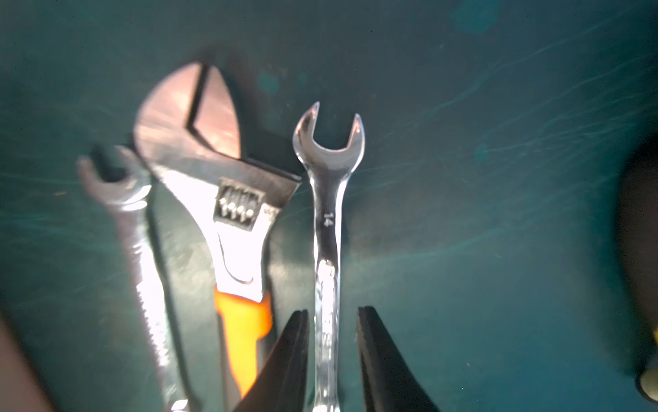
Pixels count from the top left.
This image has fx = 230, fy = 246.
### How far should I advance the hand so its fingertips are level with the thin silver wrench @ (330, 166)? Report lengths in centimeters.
Something like 3 cm.

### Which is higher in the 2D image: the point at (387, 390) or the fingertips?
In the 2D image, the fingertips appear higher than the point at (387, 390).

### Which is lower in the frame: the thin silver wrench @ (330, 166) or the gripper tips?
The gripper tips are lower in the frame.

